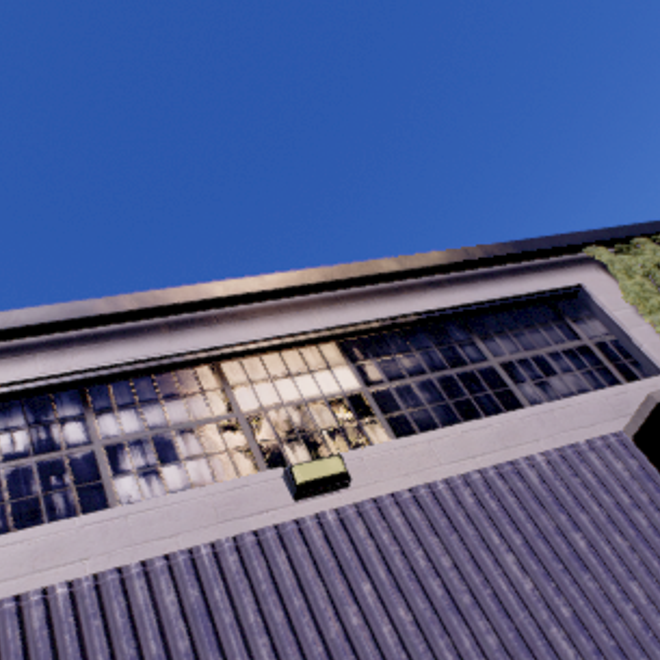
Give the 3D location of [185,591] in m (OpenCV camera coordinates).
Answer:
(-1.00, 1.81, 4.53)

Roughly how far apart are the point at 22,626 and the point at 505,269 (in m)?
6.09

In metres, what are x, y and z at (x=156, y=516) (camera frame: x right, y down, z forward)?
(-1.29, 1.39, 4.97)

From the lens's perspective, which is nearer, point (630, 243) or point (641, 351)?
point (641, 351)

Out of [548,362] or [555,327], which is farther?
[555,327]

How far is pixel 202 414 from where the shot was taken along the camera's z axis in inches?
236

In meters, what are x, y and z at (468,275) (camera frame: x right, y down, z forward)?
(1.53, -0.54, 7.87)

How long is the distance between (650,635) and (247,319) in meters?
4.40

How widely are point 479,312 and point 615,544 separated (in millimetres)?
3019

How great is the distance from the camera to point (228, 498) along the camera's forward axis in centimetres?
518

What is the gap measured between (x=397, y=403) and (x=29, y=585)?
3467 millimetres

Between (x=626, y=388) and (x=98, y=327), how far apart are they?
5.07 meters

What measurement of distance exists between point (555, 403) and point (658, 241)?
3.58 meters

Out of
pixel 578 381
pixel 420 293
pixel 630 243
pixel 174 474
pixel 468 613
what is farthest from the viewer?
pixel 630 243

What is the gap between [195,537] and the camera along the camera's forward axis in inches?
192

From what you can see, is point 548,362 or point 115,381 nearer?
point 115,381

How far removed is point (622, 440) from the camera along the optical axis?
6245mm

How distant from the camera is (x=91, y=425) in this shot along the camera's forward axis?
574cm

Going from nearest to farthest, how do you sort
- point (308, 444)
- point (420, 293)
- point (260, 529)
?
point (260, 529) → point (308, 444) → point (420, 293)

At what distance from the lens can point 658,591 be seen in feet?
16.5

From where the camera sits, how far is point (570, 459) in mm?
5971

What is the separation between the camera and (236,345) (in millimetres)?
6551

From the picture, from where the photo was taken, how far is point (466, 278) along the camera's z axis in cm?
784
